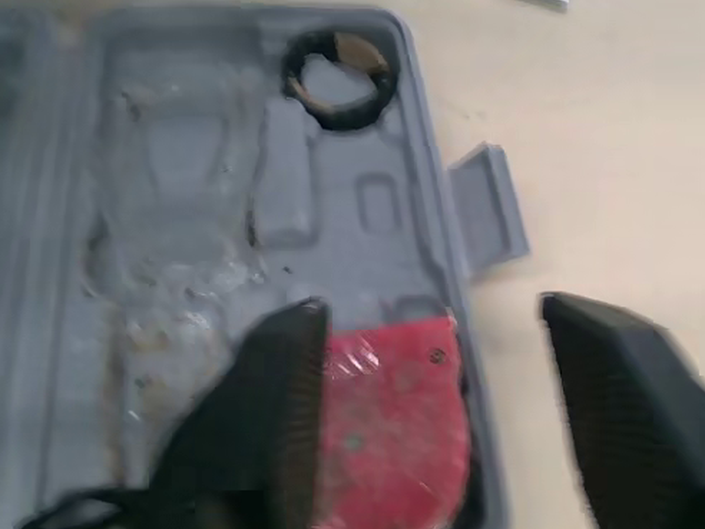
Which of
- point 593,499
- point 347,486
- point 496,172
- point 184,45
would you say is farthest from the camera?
point 184,45

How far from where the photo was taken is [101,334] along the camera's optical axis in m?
0.17

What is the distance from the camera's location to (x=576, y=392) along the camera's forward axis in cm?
8.1

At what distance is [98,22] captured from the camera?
0.677ft

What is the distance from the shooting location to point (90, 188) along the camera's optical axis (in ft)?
0.62

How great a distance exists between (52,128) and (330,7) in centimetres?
11.1

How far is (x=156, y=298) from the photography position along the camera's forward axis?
182 millimetres

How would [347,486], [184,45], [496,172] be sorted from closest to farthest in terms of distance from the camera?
[347,486], [496,172], [184,45]

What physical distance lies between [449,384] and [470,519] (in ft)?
0.12

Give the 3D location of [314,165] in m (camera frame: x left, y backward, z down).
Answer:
(0.014, -0.215, -0.038)

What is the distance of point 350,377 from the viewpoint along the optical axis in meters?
0.16

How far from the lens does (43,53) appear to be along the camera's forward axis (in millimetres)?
204

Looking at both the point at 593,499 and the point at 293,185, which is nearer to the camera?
the point at 593,499

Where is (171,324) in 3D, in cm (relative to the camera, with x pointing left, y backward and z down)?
(5.7, -17.9, 1.9)

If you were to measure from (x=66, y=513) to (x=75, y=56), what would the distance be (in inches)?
6.04

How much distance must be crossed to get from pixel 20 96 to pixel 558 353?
0.20m

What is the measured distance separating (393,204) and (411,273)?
0.098ft

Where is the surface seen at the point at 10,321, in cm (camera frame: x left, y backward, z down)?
(9.8, -16.5, 1.7)

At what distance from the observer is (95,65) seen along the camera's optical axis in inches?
7.99

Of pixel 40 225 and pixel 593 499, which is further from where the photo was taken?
pixel 40 225

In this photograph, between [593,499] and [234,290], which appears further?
[234,290]

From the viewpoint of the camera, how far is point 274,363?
0.235 feet

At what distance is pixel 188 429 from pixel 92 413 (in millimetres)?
109
